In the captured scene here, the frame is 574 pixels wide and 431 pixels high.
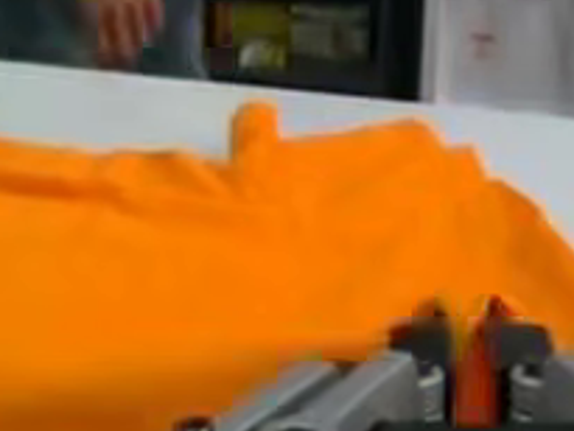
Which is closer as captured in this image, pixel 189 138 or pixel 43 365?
pixel 43 365

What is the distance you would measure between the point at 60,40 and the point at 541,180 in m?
0.741

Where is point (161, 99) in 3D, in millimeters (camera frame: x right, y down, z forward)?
(-79, -76, 604)

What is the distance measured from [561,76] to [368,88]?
36.5cm

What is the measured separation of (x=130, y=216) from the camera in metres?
0.454

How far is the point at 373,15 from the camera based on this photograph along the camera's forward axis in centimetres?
182.0

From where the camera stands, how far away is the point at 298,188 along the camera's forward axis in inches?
18.63

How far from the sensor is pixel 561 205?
0.461 metres

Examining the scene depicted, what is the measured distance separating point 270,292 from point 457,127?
0.722 ft

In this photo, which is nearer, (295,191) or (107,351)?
(107,351)

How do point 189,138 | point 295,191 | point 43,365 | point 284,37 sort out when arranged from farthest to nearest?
point 284,37
point 189,138
point 295,191
point 43,365

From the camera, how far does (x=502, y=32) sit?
58.83 inches

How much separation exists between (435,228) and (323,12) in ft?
4.718

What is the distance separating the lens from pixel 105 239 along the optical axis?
43.4 centimetres

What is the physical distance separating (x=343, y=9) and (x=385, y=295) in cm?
149.1

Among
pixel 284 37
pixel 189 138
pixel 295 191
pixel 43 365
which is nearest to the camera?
pixel 43 365

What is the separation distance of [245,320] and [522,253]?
0.126 metres

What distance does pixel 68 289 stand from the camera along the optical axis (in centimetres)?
39.9

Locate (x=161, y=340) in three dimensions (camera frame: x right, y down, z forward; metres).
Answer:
(-0.045, 0.046, 0.362)

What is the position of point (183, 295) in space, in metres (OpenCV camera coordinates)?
(-0.040, 0.032, 0.392)

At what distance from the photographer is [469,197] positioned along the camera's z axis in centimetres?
45.5

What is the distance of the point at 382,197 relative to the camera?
1.515ft
